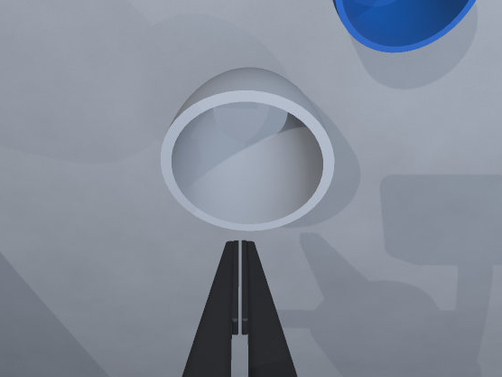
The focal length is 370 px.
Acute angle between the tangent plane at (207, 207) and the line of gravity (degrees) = 2 deg
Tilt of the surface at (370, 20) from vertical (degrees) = 12 deg
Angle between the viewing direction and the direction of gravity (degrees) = 40 deg
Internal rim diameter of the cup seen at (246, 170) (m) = 0.06 metres
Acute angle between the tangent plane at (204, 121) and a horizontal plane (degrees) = 68 deg
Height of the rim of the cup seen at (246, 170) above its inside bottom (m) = 0.05 metres
